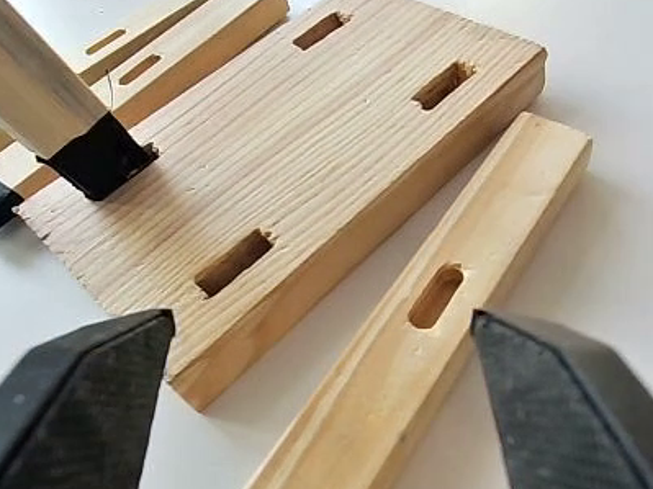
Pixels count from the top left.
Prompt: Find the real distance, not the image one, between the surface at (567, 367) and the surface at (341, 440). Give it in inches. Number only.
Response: 3.7

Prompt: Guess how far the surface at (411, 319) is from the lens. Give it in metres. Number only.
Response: 0.165

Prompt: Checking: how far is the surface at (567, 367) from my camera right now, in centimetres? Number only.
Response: 6.6

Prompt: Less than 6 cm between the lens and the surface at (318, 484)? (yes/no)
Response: no

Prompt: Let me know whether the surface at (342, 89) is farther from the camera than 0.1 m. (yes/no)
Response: yes

